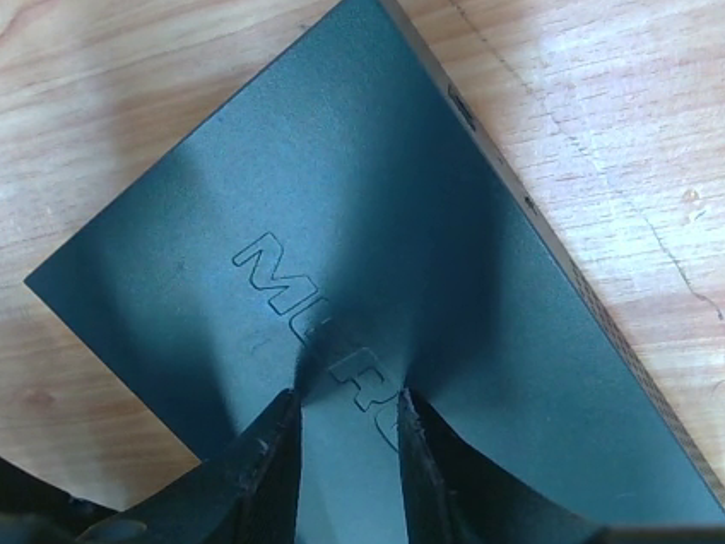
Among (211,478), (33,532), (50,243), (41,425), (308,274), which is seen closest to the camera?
(33,532)

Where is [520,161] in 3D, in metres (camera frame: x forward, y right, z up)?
(0.148, 0.035, 0.024)

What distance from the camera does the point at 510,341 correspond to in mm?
138

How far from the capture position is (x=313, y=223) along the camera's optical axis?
13.3 cm

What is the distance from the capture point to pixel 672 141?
0.14 metres

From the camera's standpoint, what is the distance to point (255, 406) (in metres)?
0.15

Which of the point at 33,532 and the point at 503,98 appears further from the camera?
the point at 503,98

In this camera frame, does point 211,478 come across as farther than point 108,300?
No

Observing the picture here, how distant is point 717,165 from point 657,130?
0.01 metres

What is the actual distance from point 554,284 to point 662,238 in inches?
1.45

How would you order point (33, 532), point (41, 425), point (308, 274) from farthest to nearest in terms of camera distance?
point (41, 425), point (308, 274), point (33, 532)

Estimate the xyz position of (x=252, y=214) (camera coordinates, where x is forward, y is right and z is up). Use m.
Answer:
(0.135, -0.022, 0.011)

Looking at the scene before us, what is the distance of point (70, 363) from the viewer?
0.19 metres

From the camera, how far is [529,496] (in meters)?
0.09

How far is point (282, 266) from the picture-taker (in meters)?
0.14

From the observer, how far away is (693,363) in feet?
0.53

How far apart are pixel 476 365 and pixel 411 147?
48 millimetres

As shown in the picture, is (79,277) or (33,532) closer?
(33,532)

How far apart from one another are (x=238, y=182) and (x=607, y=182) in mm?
80

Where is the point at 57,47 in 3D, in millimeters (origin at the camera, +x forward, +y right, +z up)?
(152, -69, 51)

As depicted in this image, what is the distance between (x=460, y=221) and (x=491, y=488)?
2.21 inches

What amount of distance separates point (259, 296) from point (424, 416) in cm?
4.4

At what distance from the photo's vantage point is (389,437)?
152mm
